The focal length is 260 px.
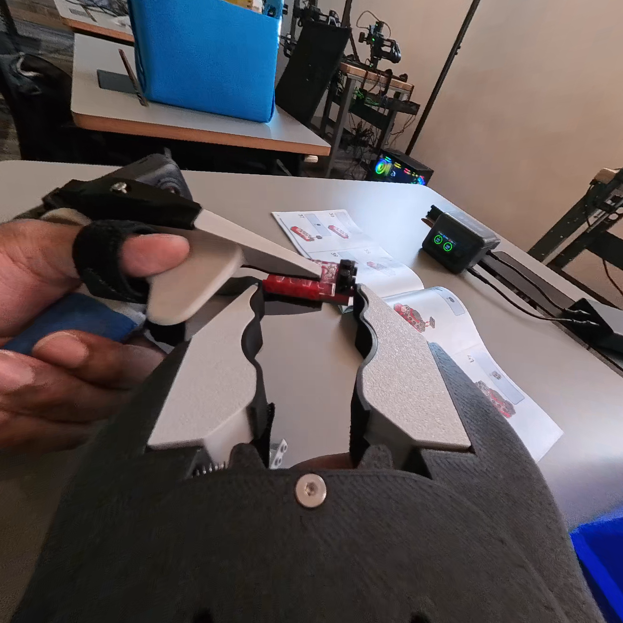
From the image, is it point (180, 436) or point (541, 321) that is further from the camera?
point (541, 321)

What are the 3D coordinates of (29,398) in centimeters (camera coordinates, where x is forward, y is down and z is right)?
(10.1, 3.4, -10.8)

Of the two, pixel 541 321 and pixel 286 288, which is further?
pixel 541 321

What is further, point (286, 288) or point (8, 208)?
point (8, 208)

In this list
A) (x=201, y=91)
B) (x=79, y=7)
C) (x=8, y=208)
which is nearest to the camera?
(x=8, y=208)

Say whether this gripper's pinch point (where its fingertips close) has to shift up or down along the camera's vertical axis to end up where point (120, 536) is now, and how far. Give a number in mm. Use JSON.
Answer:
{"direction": "down", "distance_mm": 53}

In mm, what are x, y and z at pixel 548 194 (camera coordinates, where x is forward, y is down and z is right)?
(1994, -892, 1808)

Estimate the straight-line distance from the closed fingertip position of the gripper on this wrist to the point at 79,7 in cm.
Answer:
319.0

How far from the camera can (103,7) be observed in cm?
208.3

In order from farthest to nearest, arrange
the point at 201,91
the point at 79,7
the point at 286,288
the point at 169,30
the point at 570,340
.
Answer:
the point at 79,7 → the point at 201,91 → the point at 169,30 → the point at 570,340 → the point at 286,288

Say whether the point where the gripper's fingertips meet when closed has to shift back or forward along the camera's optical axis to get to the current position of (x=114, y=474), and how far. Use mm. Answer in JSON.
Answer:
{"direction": "back", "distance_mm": 97}

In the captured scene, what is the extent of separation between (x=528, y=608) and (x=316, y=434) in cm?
14.8

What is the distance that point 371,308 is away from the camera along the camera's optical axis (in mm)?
113

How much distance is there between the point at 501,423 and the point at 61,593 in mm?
94

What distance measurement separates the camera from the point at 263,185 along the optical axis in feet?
1.394

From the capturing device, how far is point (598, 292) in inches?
72.53

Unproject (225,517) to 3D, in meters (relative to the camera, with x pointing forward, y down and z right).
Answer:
(0.047, 0.037, -0.015)

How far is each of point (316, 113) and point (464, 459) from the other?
4.495 meters

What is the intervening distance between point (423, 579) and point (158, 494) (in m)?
0.050

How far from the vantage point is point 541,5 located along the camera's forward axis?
5.938 feet

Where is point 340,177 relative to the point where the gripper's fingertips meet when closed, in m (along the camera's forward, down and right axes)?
(2.650, -1.424, 0.309)

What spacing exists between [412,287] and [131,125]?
0.823 m

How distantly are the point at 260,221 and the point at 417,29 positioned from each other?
3553 millimetres

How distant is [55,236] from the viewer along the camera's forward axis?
110 millimetres

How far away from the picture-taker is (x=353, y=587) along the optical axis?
0.040m

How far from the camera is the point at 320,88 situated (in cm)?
105.9

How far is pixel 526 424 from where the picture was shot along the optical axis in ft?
0.742
